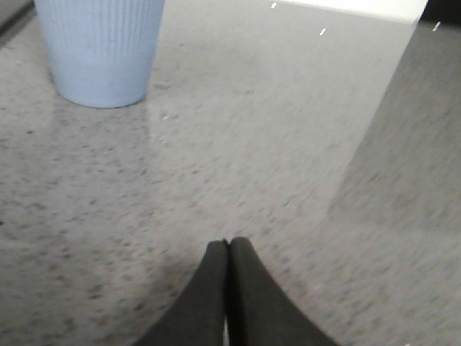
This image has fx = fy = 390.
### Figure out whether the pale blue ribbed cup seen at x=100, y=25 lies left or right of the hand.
Left

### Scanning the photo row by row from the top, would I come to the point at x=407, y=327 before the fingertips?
No

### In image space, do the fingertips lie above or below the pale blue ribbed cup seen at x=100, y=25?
Below

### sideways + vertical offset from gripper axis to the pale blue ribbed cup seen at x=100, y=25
Left by 6.7 cm, up by 6.7 cm

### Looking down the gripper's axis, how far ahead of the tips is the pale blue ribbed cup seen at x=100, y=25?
11.4 cm

